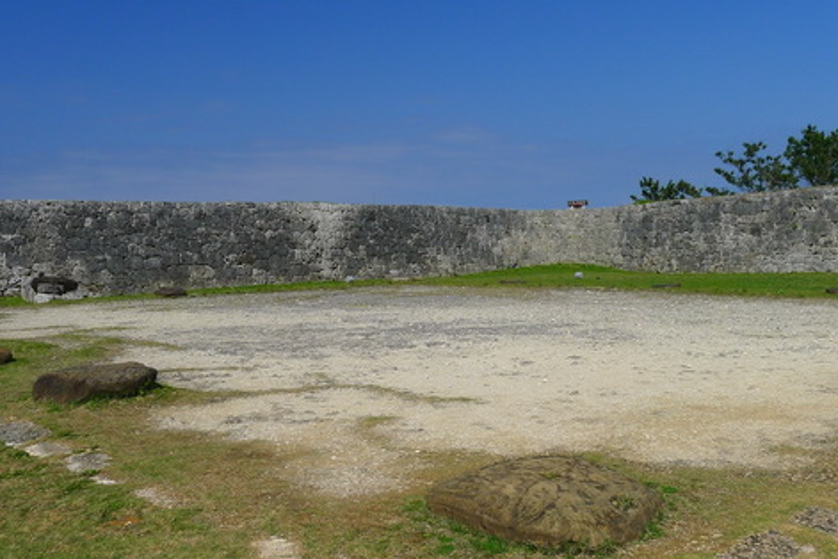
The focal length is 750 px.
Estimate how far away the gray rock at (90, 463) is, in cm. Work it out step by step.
Edges: (64, 461), (110, 461)
True size ≈ 24.8 cm
Size in pixels = 110 - 64 = 46 px
Distance from the camera = focal length × true size / size in pixels = 750 × 24.8 / 46 = 404.3 cm
